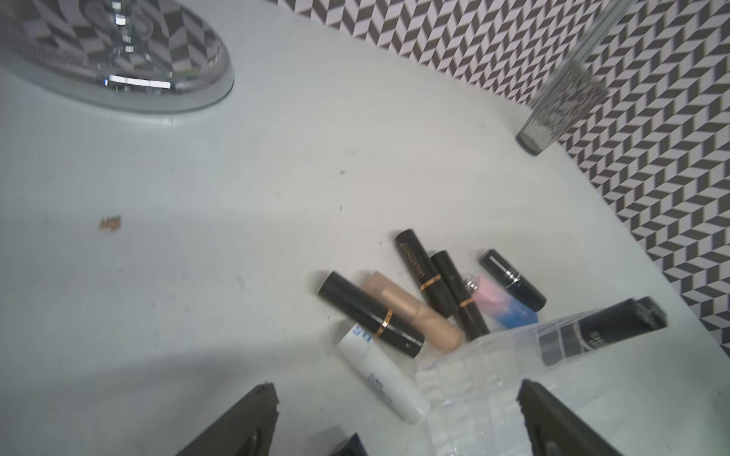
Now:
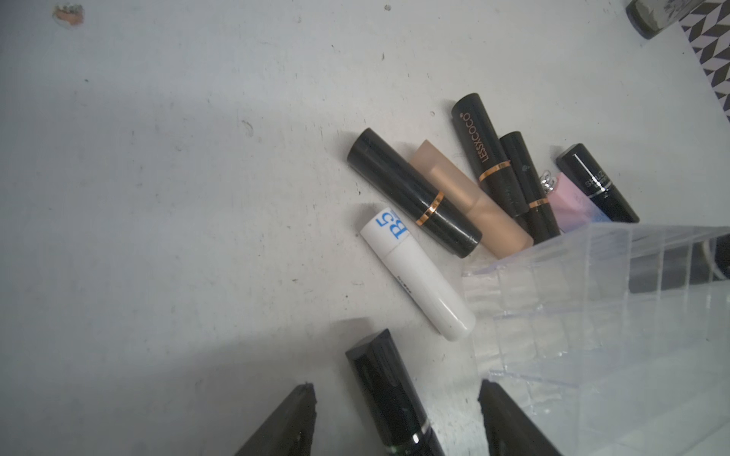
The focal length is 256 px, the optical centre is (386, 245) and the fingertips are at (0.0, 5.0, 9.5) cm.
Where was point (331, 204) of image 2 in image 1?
[307, 331]
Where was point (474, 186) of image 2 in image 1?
[415, 299]
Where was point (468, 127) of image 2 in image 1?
[407, 253]
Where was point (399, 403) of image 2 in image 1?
out of view
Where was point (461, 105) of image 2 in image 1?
[401, 238]
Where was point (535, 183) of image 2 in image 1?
[462, 287]
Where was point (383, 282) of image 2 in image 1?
[354, 387]
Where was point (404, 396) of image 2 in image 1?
out of view
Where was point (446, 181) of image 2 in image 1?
[394, 298]
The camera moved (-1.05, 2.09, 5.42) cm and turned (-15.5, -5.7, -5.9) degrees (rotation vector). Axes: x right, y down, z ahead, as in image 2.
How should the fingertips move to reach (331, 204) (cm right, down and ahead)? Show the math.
Match in image 1: (307, 331)
Lens distortion: small, but non-square pixels can throw off triangulation
Depth by eye ≈ 13.4 cm
Right of the camera = (x - centre x) · depth / focal length = (331 - 386) · 13.4 / 256 = -2.9 cm
Down from the camera = (y - centre y) · depth / focal length = (204 - 245) · 13.4 / 256 = -2.1 cm
From the fingertips = (right, down, depth) - fingertips = (-2.9, -2.1, 13.4) - (0.0, 5.0, 9.5) = (-2.9, -7.1, 3.9) cm
Between the fingers? no
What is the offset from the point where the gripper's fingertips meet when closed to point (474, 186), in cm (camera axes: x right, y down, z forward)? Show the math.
Match in image 1: (415, 299)
Lens distortion: small, but non-square pixels can throw off triangulation
Depth by eye ≈ 15.0 cm
Right of the camera ≈ 5.1 cm
Down from the camera ≈ -3.3 cm
From the fingertips = (right, down, depth) - fingertips = (5.1, -3.3, 15.0) - (0.0, 5.0, 9.5) = (5.1, -8.3, 5.5) cm
Between the fingers? no
